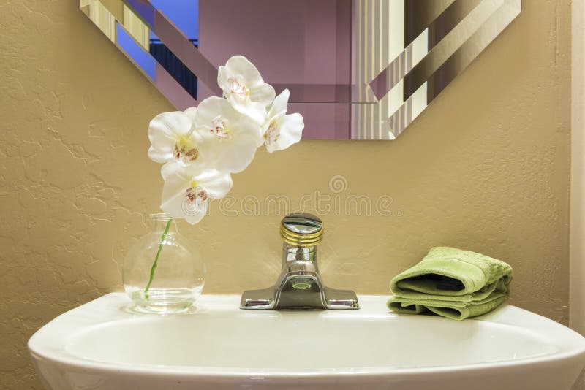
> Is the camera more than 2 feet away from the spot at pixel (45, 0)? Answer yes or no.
Yes.
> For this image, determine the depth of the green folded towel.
The green folded towel sits about 4.1 feet away.
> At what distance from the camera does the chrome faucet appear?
The chrome faucet sits about 4.1 feet away.
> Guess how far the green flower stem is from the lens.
4.1 feet, roughly.
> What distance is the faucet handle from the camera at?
Maybe 4.2 feet.
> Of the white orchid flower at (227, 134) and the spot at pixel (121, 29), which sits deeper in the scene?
The spot at pixel (121, 29), it's more distant.
